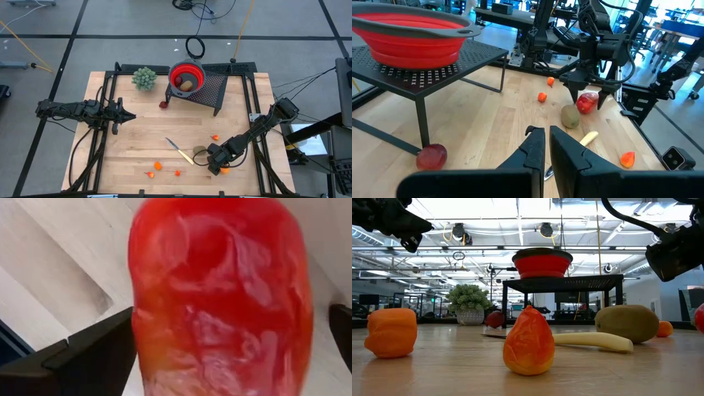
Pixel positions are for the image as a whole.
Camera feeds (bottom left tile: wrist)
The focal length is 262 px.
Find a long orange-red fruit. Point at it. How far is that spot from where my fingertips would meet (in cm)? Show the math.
Where the fingertips would meet: pixel (235, 316), depth: about 10.9 cm
Long orange-red fruit: pixel (221, 294), depth: about 7.1 cm
Forward = object depth - fingertip depth = 7.1 - 10.9 = -3.8 cm
Right of the fingertips: about -0.7 cm
Down from the fingertips: about -1.3 cm
Total distance = sqrt(forward^2 + right^2 + down^2) = sqrt((-3.8)^2 + (-0.7)^2 + (-1.3)^2) = 4.1 cm
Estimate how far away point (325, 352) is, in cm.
11.4
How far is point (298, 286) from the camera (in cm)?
7.6
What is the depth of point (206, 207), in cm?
7.0
